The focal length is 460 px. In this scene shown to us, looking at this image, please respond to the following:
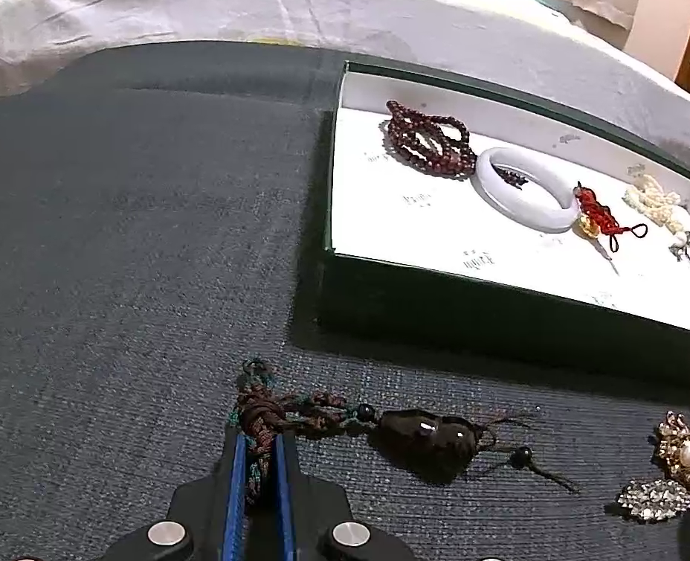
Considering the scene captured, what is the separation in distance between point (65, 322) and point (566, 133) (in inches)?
13.61

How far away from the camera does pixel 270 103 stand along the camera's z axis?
0.302 metres

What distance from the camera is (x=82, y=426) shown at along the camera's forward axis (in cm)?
11.8

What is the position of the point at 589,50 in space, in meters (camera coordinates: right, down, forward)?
(0.318, -0.291, 0.463)

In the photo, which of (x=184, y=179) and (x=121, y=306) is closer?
(x=121, y=306)

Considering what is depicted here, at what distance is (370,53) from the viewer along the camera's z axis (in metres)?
0.491

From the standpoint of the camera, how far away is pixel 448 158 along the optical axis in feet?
0.837

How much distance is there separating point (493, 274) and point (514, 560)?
0.124 metres

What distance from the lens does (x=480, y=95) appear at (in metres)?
0.301

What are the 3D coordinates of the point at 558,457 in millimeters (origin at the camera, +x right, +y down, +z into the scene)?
(78, 59, 141)

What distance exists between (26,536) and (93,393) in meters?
0.052

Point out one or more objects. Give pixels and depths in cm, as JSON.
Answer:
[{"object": "dark pendant", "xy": [424, 444], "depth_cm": 12.9}, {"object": "dark cloth table", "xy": [1, 269], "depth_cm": 15.7}]

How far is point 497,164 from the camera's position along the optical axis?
0.908 feet

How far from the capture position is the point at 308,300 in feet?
0.564

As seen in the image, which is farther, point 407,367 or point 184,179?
point 184,179

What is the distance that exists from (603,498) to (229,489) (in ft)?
0.428

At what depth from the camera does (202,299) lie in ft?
0.538

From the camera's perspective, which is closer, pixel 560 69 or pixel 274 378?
pixel 274 378
